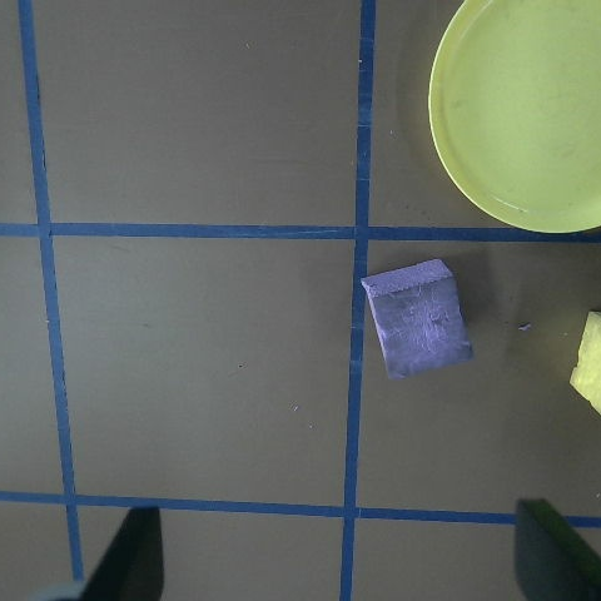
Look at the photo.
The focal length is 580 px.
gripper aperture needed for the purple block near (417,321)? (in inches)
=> 2.3 inches
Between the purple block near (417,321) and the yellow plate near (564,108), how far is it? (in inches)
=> 7.1 inches
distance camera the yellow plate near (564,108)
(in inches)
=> 15.8 inches
